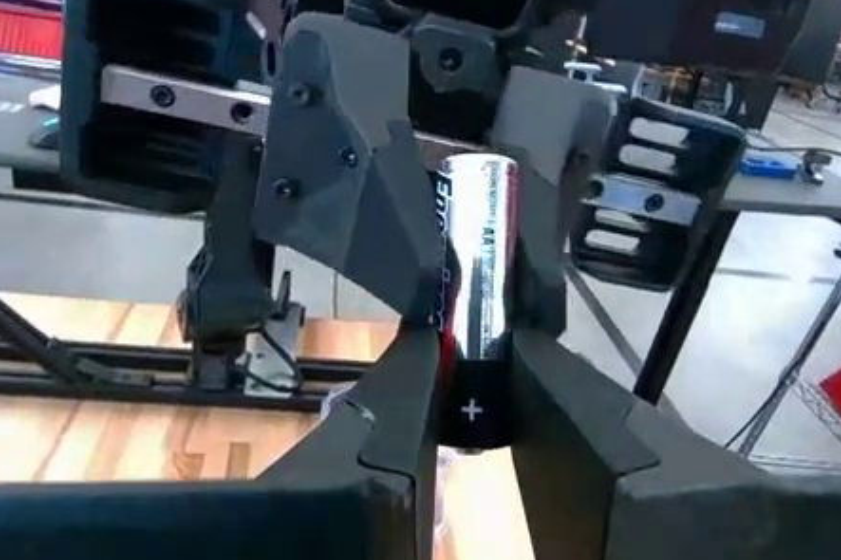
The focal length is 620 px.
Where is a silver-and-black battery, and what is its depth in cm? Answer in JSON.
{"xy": [477, 177], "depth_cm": 10.1}
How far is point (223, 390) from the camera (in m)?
0.657
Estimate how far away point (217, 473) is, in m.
0.587
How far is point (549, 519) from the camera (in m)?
0.079
